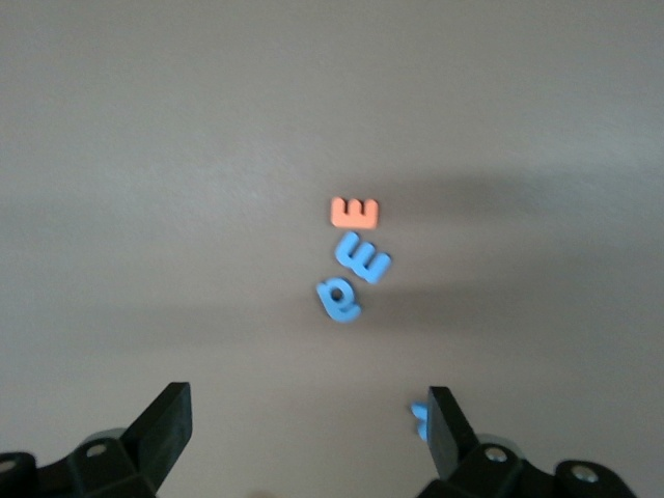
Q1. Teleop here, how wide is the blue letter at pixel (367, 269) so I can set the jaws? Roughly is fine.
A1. About 0.02 m

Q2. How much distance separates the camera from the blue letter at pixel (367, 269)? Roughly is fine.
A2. About 0.30 m

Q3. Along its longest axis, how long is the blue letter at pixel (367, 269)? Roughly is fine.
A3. About 0.04 m

